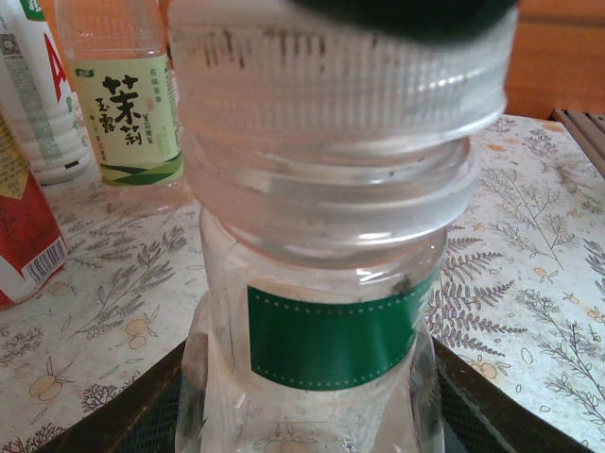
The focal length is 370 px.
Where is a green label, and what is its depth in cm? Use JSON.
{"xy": [307, 346], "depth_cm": 5.5}
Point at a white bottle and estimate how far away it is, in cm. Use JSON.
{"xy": [39, 101], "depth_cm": 28.9}
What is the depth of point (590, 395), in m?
0.18
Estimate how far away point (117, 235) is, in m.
0.27
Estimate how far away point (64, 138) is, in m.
0.32
